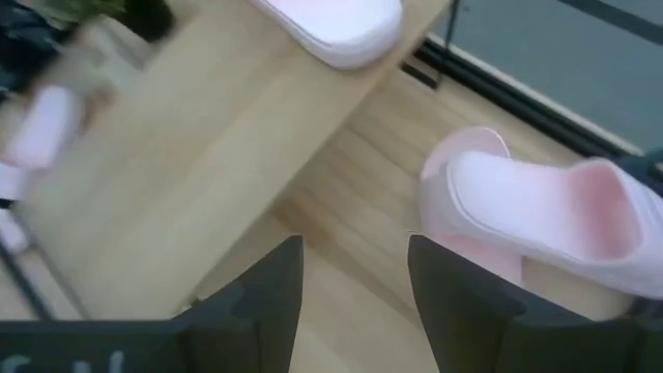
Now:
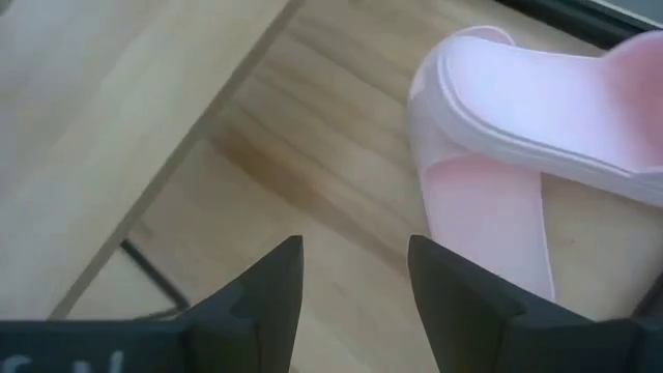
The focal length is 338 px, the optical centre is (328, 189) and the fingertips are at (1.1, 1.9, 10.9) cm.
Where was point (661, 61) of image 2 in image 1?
[606, 181]
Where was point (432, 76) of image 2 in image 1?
[442, 178]
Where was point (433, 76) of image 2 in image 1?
[446, 181]
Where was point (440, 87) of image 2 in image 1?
[449, 191]
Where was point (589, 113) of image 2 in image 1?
[555, 214]
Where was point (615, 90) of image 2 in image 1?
[575, 197]
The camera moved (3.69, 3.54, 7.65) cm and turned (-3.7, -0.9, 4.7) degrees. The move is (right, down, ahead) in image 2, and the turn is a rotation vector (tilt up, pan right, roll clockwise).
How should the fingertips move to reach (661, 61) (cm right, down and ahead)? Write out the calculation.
Match in image 1: (606, 181)
Lens distortion: small
Corrected for the turn = (606, 181) rotated by (3.7, 0.9, -4.7) degrees = (614, 135)
Parallax in y = 135 - 61 = 74 px
Pixels from centre = 135 - 189 = -54 px
Depth = (focal length * move down - pixels from centre * move ahead) / parallax = (338 * 3.54 - (-54) * 7.65) / 74 = (1196.52 - (-413.1)) / 74 = 1609.62 / 74 = 21.8 cm
Right of the camera ≈ 21.7 cm
Down from the camera ≈ -8.3 cm
Offset = (right, down, depth) - fingertips = (21.7, -8.3, 21.8) - (1.1, 1.9, 10.9) = (20.6, -10.2, 10.9) cm
Between the fingers? no
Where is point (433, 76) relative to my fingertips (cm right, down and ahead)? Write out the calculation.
Match in image 1: (446, 181)
Lens distortion: small
Corrected for the turn = (446, 181) rotated by (3.7, 0.9, -4.7) degrees = (451, 149)
Parallax in y = 149 - 76 = 73 px
Pixels from centre = 149 - 189 = -40 px
Depth = (focal length * move down - pixels from centre * move ahead) / parallax = (338 * 3.54 - (-40) * 7.65) / 73 = (1196.52 - (-306)) / 73 = 1502.52 / 73 = 20.6 cm
Right of the camera = (x - centre x) * depth / focal length = (433 - 328) * 20.6 / 338 = 6.4 cm
Down from the camera = (y - centre y) * depth / focal length = (76 - 189) * 20.6 / 338 = -6.9 cm
Offset = (right, down, depth) - fingertips = (6.4, -6.9, 20.6) - (1.1, 1.9, 10.9) = (5.3, -8.8, 9.7) cm
Between the fingers? no
